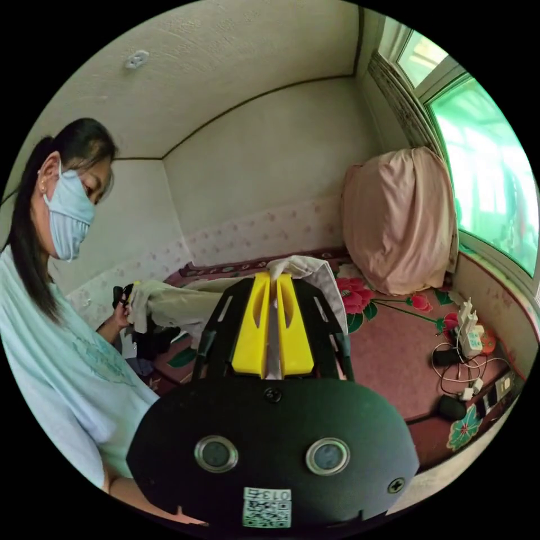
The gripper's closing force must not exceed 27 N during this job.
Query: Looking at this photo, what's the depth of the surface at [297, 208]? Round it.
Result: 5ft
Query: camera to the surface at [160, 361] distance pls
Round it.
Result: 2ft
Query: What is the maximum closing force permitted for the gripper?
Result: 27 N
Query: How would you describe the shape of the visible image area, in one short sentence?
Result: The image is a circular fisheye view surrounded by black corners.
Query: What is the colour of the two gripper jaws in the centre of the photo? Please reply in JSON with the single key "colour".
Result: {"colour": "yellow"}
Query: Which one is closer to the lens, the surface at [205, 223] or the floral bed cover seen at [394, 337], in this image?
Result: the floral bed cover seen at [394, 337]
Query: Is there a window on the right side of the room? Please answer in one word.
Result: Yes
